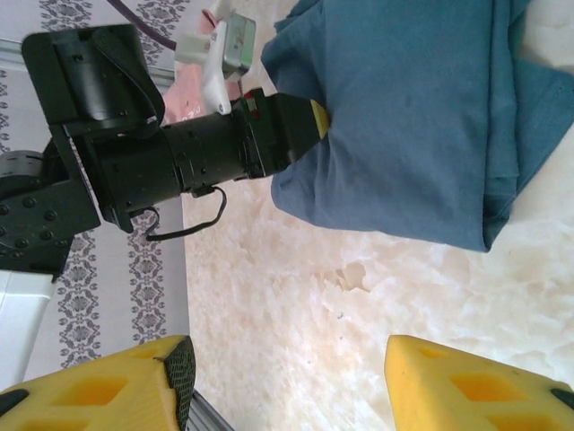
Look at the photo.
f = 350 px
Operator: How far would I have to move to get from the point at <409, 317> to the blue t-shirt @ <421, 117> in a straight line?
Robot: Just about 15.1 centimeters.
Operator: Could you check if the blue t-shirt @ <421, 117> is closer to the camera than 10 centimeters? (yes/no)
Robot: no
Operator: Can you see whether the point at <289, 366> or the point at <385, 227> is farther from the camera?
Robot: It's the point at <289, 366>.
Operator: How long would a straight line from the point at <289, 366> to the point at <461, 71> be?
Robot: Looks like 35.9 centimeters.
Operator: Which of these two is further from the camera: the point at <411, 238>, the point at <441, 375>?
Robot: It's the point at <411, 238>.
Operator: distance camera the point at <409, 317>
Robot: The point at <409, 317> sits about 27.6 centimeters away.
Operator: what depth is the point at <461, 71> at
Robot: 21.0 centimeters.
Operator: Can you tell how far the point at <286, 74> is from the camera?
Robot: Its depth is about 33.2 centimeters.
